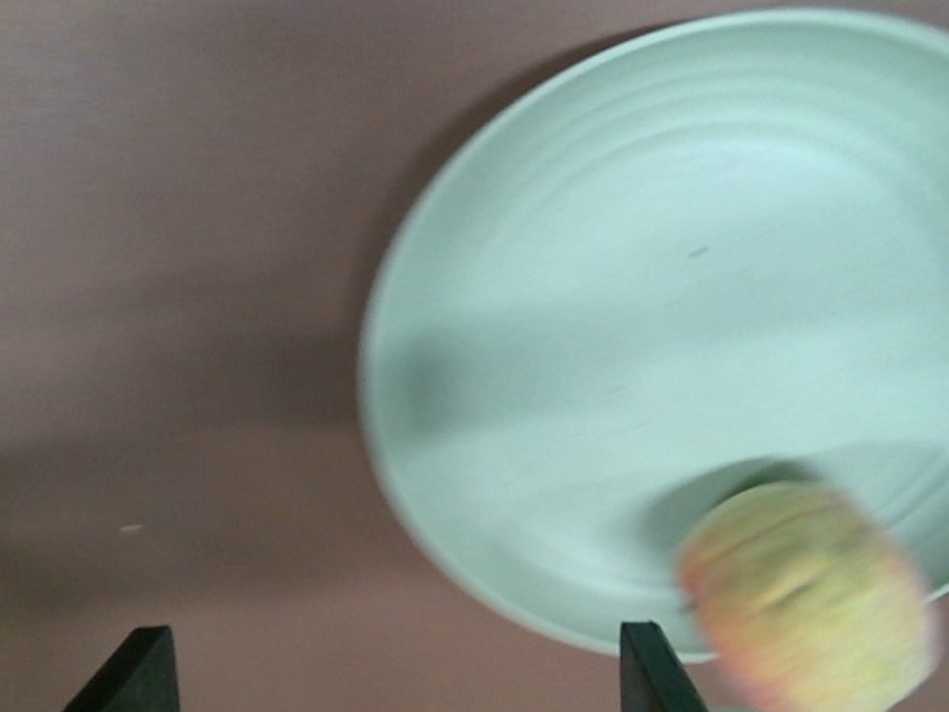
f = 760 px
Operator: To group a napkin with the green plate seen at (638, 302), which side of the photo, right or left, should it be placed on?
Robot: right
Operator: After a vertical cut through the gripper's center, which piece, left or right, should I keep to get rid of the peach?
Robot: left
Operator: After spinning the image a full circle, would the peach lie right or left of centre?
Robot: right
